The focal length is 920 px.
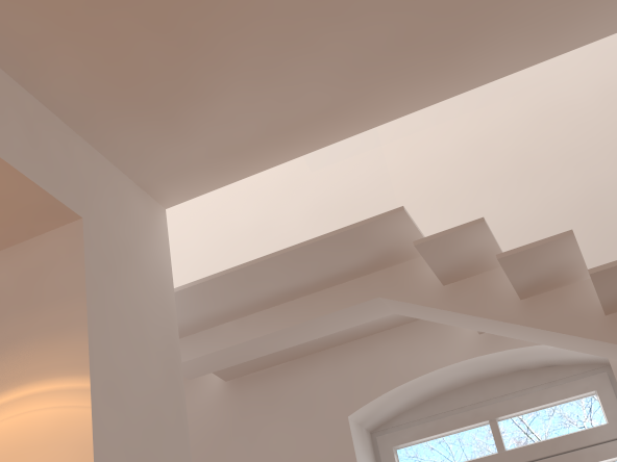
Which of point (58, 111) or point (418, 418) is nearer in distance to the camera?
point (58, 111)

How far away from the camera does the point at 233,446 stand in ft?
16.4

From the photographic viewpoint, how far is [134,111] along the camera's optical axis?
3.63m

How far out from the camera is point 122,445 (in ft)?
10.6

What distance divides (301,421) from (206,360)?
2.23 feet

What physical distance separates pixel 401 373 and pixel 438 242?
1196 mm

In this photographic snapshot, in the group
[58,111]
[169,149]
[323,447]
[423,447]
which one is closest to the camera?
[58,111]

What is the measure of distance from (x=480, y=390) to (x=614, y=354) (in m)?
1.16

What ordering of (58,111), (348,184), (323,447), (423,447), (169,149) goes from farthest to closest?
(423,447) → (348,184) → (323,447) → (169,149) → (58,111)

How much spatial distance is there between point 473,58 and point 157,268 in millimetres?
1586

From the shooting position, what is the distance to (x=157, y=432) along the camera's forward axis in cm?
349

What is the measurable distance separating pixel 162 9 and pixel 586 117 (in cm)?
271

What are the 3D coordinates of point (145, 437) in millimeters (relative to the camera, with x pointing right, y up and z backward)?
(-598, -757, -3390)

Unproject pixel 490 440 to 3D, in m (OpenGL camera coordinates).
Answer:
(1.26, -1.46, -6.62)

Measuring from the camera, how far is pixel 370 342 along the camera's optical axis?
4.95m

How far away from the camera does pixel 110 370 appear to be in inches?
131

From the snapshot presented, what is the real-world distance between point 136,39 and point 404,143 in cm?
242

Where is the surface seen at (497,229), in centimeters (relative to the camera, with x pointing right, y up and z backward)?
(99, 1, -494)

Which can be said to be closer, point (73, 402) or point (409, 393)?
point (73, 402)

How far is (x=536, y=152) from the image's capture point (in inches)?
198

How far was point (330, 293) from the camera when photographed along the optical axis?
4.39 meters

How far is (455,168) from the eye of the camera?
519cm

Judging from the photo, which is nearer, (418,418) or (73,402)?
(73,402)
